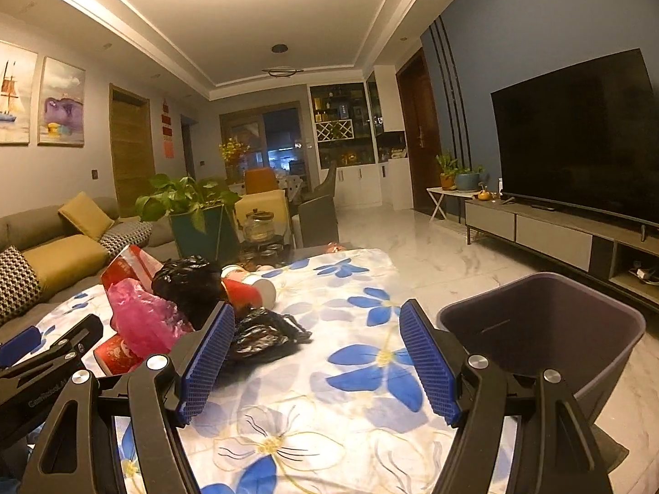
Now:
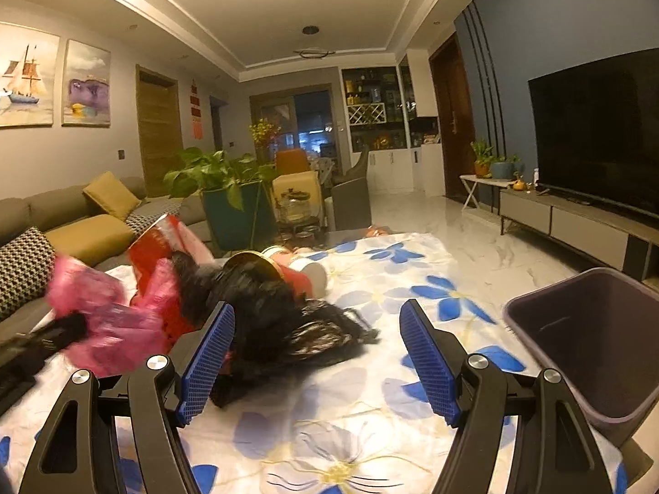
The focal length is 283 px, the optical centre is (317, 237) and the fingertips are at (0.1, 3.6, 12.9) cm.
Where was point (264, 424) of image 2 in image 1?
[218, 410]
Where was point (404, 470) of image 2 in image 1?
[321, 443]
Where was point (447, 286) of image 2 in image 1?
[381, 296]
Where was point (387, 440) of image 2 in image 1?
[309, 419]
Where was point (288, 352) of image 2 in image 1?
[235, 350]
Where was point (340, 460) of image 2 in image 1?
[272, 435]
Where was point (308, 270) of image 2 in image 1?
[259, 285]
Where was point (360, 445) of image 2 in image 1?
[288, 423]
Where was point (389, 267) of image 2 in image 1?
[332, 281]
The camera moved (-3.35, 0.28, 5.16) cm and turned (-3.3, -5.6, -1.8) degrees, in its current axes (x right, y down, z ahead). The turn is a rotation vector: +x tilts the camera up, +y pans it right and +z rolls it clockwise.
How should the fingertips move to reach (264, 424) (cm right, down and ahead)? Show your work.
Same point in image 1: (218, 410)
Lens distortion: too large to triangulate
Estimated depth: about 16.9 cm
Right of the camera: about -3.8 cm
Down from the camera: about 13.4 cm
Offset = (right, down, depth) - fingertips = (-3.8, 13.4, 16.9) - (0.1, 3.6, 12.9) = (-3.9, 9.8, 4.0) cm
If I closed now, would that point be between the fingertips? no
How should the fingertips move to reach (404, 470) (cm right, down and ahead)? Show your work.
Same point in image 1: (321, 443)
Lens distortion: too large to triangulate
Estimated depth: about 11.1 cm
Right of the camera: about 4.8 cm
Down from the camera: about 12.9 cm
Offset = (right, down, depth) - fingertips = (4.8, 12.9, 11.1) - (0.1, 3.6, 12.9) = (4.7, 9.3, -1.8) cm
If I closed now, would that point be between the fingertips? no
